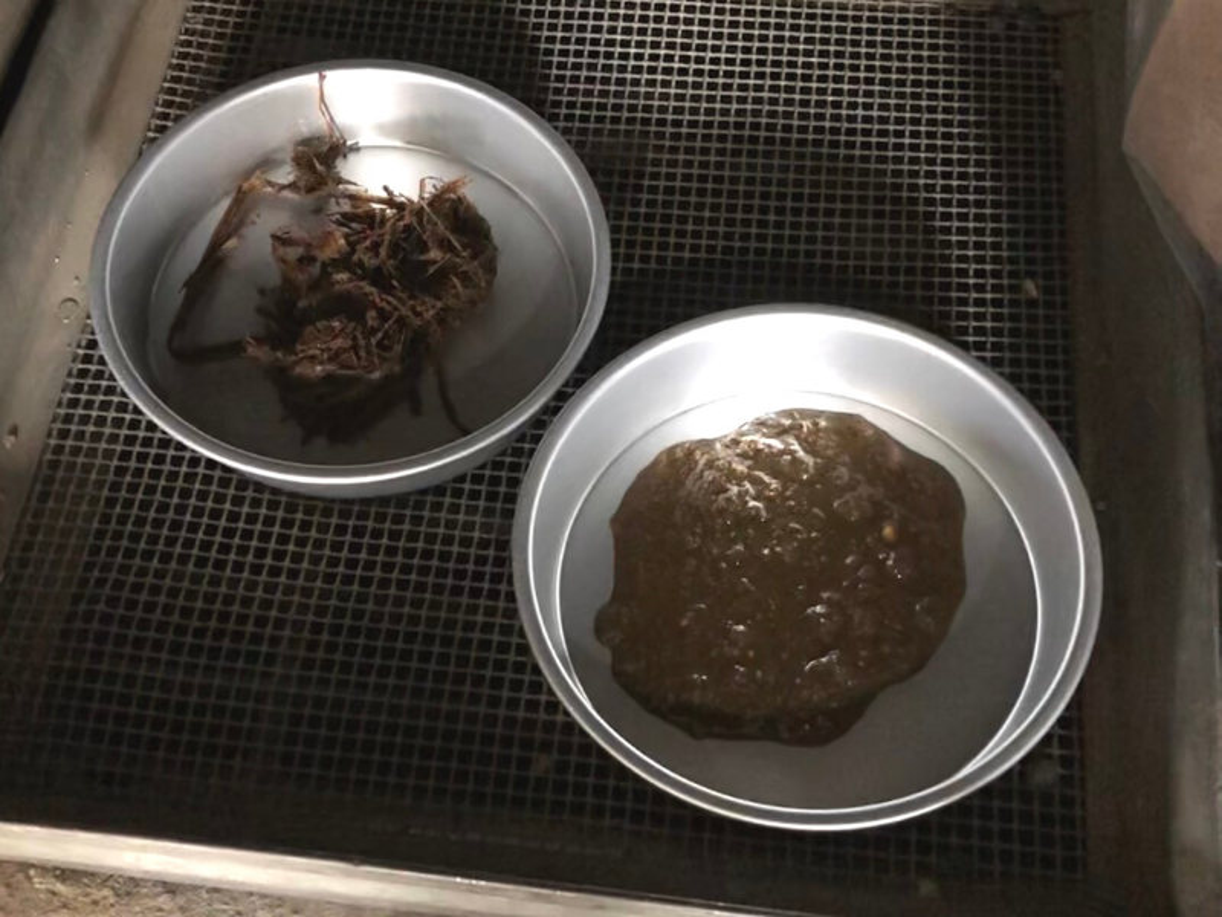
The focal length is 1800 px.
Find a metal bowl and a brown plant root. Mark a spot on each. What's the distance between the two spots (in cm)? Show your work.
Metal bowl: at (921, 411), depth ≈ 75.4 cm
Brown plant root: at (353, 291), depth ≈ 76.8 cm
Difference in the image plane ≈ 24.6 cm
Depth difference = 76.8 − 75.4 = 1.4 cm
Straight-line distance = √(difference in the image plane² + depth difference²) = √(24.6² + 1.4²) = 24.6 cm
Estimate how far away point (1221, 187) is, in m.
0.714
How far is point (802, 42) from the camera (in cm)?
85.2
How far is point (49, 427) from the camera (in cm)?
78.3
